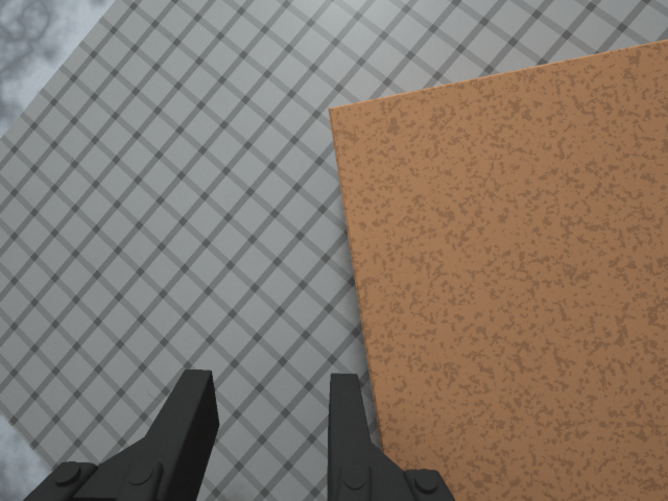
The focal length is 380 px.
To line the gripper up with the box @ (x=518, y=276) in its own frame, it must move 4.0 cm up.
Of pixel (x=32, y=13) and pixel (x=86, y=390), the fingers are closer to pixel (x=86, y=390).
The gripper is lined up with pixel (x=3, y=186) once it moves 11.8 cm to the left and 4.5 cm up.
